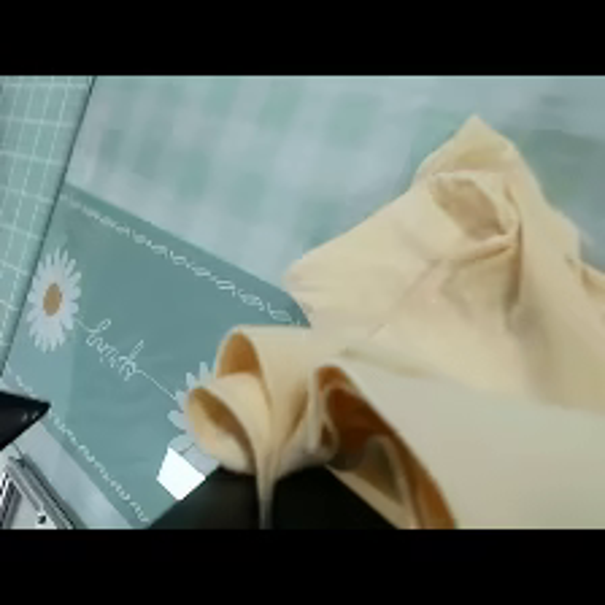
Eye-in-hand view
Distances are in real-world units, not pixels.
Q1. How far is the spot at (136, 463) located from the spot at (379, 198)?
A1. about 13.2 inches

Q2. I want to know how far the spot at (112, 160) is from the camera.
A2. about 26.4 inches

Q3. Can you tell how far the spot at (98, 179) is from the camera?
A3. about 27.0 inches

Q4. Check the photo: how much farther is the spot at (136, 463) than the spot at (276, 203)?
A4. about 3.6 inches

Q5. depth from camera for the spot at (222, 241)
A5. about 21.1 inches

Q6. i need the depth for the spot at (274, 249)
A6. about 19.5 inches

